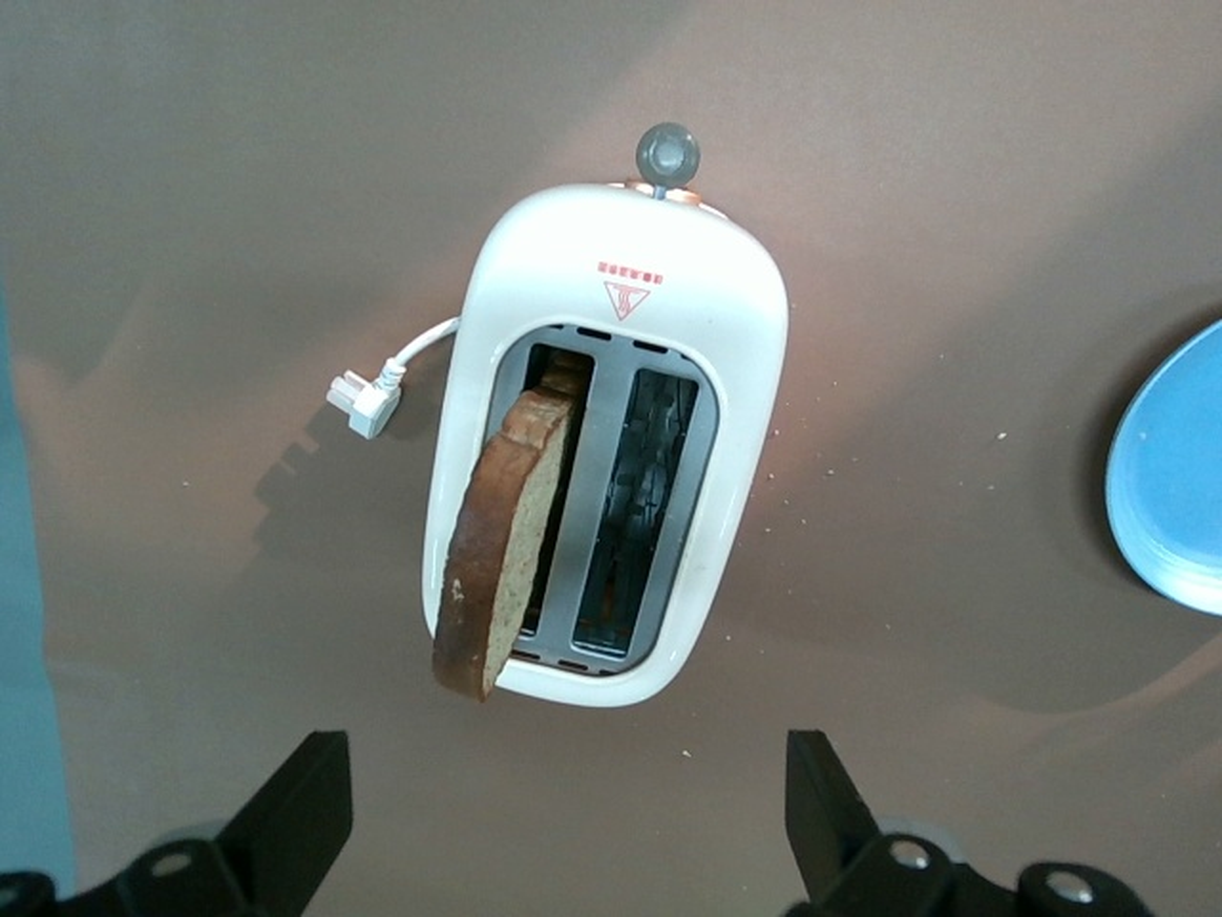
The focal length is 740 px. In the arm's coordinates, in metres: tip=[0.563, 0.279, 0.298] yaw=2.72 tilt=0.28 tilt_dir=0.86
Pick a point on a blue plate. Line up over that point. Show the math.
Blue plate: pixel (1165, 463)
Going straight down, the gripper lands at: (621, 488)
Gap right in the picture ≈ 0.315 m
Gap up in the picture ≈ -0.040 m (measured in the arm's xy plane; from this camera angle, the point appears above the landing spot)
Picture right, in the arm's axes = (cos(yaw), sin(yaw)) = (cos(2.72), sin(2.72)) = (-0.912, 0.409)
Picture up, in the arm's axes = (-sin(yaw), cos(yaw)) = (-0.409, -0.912)
Move = gap right × picture right + gap up × picture up = 0.315 × (-0.912, 0.409) + (-0.040) × (-0.409, -0.912) = (-0.271, 0.165) m
New position = tip + move = (0.563, 0.279) + (-0.271, 0.165) = (0.292, 0.444) m
Distance to move = √((-0.271)² + 0.165²) = 0.317 m
Already lined up (within 0.02 m)? 0.317 ≥ 0.02, so no
